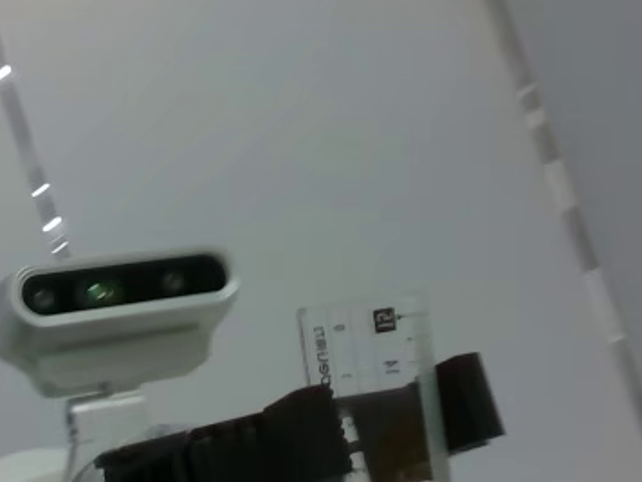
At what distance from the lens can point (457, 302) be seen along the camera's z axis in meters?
0.88

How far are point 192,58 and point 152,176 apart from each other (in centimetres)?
10.0

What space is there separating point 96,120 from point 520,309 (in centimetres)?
36.8

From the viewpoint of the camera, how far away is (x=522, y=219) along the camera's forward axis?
2.973 feet

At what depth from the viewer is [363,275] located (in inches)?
34.16

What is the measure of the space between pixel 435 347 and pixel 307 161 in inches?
7.06

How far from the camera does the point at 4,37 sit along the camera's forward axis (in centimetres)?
83.2

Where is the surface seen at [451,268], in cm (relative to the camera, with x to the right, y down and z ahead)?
(10.4, 2.2, 88.6)

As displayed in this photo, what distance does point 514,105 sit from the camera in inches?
36.27

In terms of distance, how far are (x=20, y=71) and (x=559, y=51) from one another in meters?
0.41

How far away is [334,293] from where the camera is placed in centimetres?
86.1

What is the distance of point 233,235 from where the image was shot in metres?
0.85

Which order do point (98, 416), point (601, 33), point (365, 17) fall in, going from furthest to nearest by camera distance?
point (365, 17) → point (601, 33) → point (98, 416)

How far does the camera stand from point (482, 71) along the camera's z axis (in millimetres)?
920

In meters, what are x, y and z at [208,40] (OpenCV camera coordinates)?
(-0.089, -0.158, 0.870)

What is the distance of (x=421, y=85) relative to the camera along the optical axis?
90.6 centimetres

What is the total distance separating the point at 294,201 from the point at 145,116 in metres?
0.13

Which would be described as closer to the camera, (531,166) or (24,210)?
(24,210)

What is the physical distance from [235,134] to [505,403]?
0.994 feet

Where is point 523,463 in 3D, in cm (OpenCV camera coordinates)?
(16.0, 17.6, 87.3)

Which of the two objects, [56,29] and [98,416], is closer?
[98,416]

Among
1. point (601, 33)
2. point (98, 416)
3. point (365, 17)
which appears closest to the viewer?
point (98, 416)
